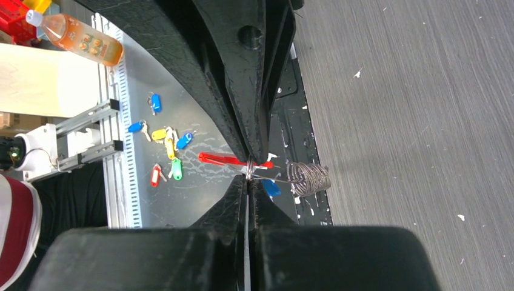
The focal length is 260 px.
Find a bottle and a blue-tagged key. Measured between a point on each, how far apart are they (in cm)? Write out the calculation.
Bottle: at (70, 33), depth ~ 60.3 cm
Blue-tagged key: at (186, 139), depth ~ 61.1 cm
Gap across the image ~ 36.4 cm
Depth gap = 61.1 - 60.3 = 0.8 cm
Total distance = sqrt(gap across the image**2 + depth gap**2) = sqrt(36.4**2 + 0.8**2) = 36.4 cm
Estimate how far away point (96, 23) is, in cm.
79.2
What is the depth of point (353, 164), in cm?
46.3
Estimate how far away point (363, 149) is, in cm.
45.8
